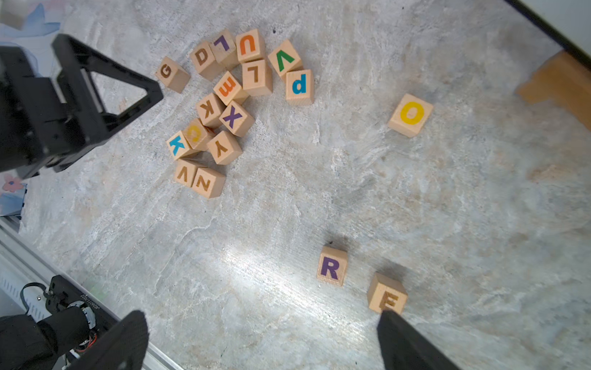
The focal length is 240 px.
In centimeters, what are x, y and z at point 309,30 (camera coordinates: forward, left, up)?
(30.7, -1.5, 17.9)

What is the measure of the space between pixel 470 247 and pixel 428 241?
39 mm

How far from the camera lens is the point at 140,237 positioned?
0.368 meters

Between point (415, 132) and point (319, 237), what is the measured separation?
15.2cm

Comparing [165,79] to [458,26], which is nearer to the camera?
[458,26]

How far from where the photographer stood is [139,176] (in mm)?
366

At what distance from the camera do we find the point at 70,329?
0.351 metres

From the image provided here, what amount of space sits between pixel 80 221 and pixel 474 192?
59.1 cm

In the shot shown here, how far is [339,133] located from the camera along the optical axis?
30.3cm

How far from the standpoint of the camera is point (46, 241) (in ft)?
1.368

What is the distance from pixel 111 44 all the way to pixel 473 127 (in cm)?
52.6

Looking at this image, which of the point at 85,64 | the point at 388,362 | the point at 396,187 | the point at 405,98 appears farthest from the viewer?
the point at 396,187

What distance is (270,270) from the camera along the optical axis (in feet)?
1.067

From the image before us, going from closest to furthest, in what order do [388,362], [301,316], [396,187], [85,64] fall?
[388,362]
[85,64]
[396,187]
[301,316]

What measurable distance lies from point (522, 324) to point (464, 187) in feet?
0.449

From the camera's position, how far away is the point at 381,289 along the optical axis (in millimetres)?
269

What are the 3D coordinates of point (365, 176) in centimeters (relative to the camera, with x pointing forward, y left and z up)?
(29.9, -7.9, 0.9)

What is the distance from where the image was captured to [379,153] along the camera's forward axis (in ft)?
0.968

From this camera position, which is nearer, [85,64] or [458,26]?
[85,64]

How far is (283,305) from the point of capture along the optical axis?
32.2 cm

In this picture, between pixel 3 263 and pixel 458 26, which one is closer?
pixel 458 26

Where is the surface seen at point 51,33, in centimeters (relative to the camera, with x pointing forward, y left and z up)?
(44.0, 50.1, 29.0)

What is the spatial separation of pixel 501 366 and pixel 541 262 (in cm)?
10.7
